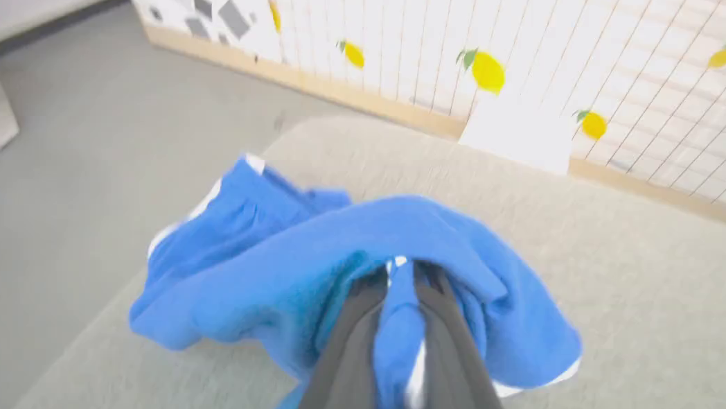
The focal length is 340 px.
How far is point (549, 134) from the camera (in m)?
0.737
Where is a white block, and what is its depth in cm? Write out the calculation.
Position in the image: (521, 136)
Edge pixels: (472, 114), (571, 146)
Size in the image = sqrt((571 - 472)^2 + (146 - 114)^2) = 104 px
True size: about 22.1 cm
Distance = focal length * true size / size in the image = 340 * 22.1 / 104 = 72.3 cm
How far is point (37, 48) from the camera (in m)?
1.151
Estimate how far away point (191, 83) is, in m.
1.039
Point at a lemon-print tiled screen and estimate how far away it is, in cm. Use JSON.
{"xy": [569, 45], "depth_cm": 65.4}
